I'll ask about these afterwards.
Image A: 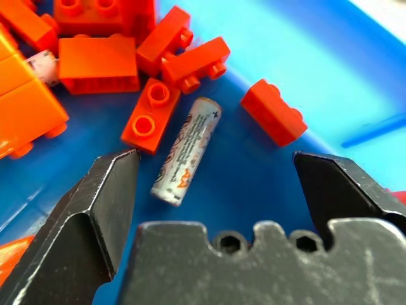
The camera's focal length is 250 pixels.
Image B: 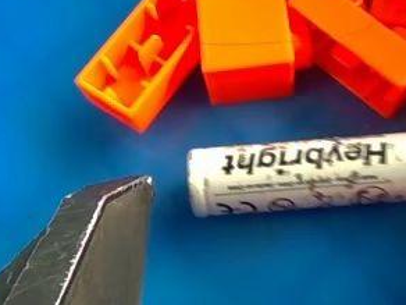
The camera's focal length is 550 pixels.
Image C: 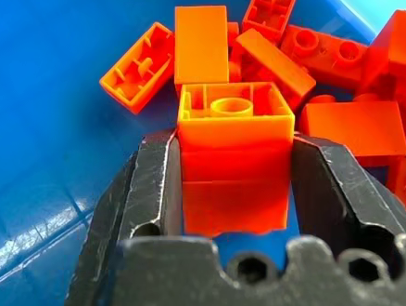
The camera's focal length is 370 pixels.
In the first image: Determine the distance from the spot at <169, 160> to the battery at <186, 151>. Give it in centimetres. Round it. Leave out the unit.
1

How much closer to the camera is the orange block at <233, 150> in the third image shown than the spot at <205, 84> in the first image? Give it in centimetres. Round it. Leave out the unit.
3

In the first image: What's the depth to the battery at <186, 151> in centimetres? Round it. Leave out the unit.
11

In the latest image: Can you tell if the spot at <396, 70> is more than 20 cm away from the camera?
No

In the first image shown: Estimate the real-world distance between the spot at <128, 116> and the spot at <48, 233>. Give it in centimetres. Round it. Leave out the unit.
7

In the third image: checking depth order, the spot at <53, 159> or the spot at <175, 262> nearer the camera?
spot at <175, 262>

